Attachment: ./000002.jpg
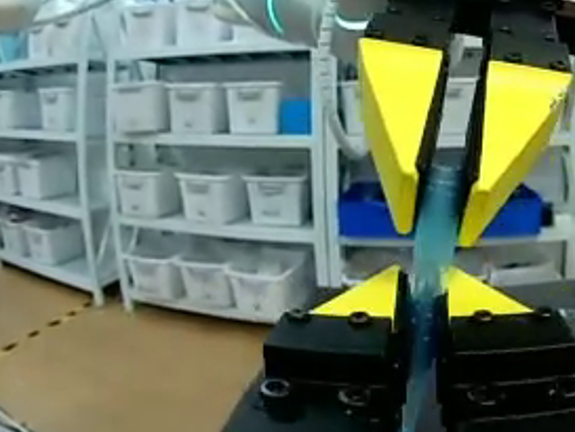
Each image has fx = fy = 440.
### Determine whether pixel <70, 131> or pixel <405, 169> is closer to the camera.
pixel <405, 169>

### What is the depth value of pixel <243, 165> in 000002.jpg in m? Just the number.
2.51

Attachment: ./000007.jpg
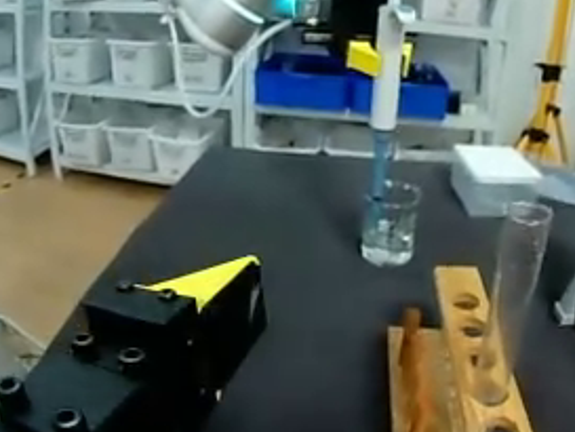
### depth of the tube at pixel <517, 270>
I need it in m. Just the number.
0.17

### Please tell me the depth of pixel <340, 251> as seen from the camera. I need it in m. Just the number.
0.52

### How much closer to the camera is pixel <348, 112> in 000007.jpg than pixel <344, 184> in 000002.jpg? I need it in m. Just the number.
0.35

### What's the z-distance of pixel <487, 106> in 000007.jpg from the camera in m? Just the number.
2.07

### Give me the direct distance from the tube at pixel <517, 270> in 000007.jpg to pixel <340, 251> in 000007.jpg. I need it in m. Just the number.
0.35

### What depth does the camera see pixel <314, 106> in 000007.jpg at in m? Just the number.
1.89

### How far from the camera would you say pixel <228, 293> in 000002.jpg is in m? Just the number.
2.16

